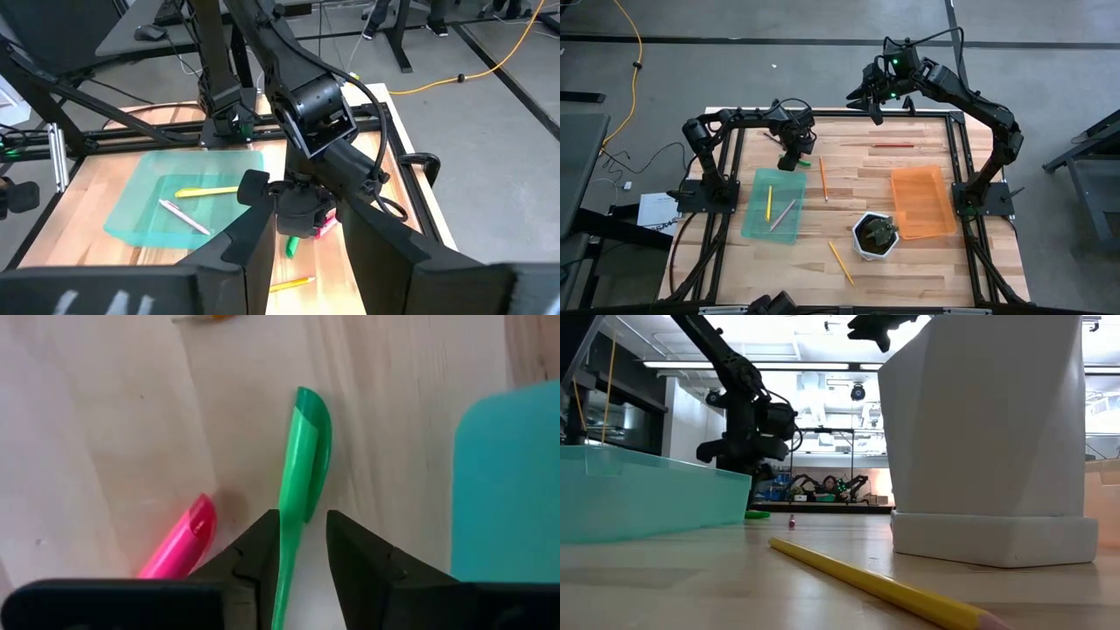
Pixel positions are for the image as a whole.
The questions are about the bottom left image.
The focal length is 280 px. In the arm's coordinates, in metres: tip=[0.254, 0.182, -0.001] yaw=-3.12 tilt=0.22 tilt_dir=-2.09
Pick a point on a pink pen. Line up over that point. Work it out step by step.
Pink pen: at (179, 542)
Spot straight below the gripper: (305, 519)
Error right in the image ≈ -0.049 m
Error up in the image ≈ -0.007 m
Image right, in the arm's axes = (cos(yaw), sin(yaw)) = (cos(-3.12), sin(-3.12)) = (-1.000, -0.022)
Image up, in the arm's axes = (-sin(yaw), cos(yaw)) = (0.022, -1.000)
Move = error right × image right + error up × image up = -0.049 × (-1.000, -0.022) + (-0.007) × (0.022, -1.000) = (0.049, 0.008) m
Target = tip + move = (0.254, 0.182) + (0.049, 0.008) = (0.303, 0.190) m
Length of the move = √(0.049² + 0.008²) = 0.050 m
Lined up already (within 0.02 m)? 0.050 ≥ 0.02, so no
